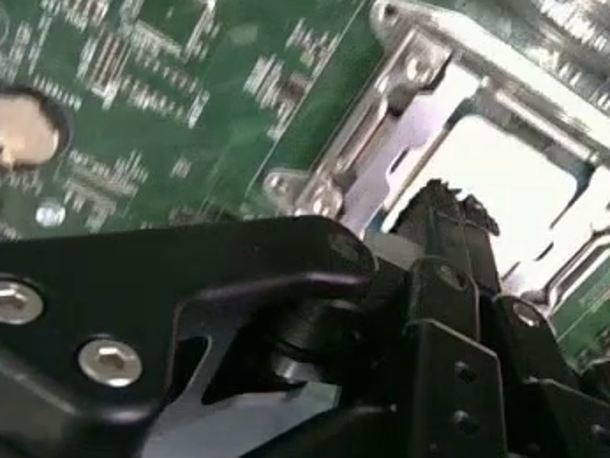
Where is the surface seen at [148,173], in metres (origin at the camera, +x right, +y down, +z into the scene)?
(-0.043, -0.015, 0.205)

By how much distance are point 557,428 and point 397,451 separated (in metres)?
0.025

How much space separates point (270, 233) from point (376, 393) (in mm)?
28

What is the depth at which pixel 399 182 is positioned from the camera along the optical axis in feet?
0.615

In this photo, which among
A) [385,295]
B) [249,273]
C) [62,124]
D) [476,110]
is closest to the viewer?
[249,273]

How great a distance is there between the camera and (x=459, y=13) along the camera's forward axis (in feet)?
0.556

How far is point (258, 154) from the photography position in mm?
197

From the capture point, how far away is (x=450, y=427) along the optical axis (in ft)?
0.256

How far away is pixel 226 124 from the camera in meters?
0.194

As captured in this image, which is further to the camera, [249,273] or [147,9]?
[147,9]

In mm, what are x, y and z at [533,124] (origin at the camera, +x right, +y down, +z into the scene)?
(59, -27, 177)

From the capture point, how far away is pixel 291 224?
110mm

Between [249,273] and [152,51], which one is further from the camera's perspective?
[152,51]

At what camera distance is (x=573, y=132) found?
17.8cm

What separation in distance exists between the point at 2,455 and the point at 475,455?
0.048 meters

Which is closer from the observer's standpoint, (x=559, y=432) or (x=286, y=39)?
(x=559, y=432)

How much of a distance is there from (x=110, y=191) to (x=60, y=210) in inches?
0.67

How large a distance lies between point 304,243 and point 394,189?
0.086 m

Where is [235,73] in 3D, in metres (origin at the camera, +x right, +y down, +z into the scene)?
(-0.017, -0.040, 0.187)

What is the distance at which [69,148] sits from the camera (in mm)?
205

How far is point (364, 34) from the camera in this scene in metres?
0.177

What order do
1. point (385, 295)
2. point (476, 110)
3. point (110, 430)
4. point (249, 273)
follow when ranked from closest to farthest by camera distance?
point (110, 430) → point (249, 273) → point (385, 295) → point (476, 110)
